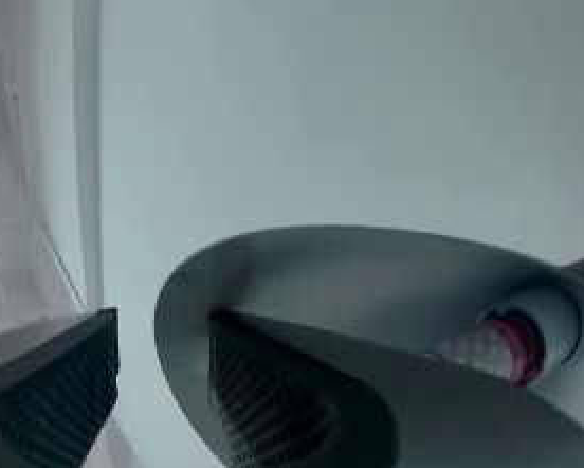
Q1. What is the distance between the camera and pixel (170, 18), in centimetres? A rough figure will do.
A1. approx. 40cm

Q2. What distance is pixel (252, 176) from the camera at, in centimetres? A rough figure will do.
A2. approx. 42cm

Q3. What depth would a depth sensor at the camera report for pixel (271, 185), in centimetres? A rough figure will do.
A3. approx. 41cm

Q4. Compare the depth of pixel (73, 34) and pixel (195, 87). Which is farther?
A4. pixel (73, 34)

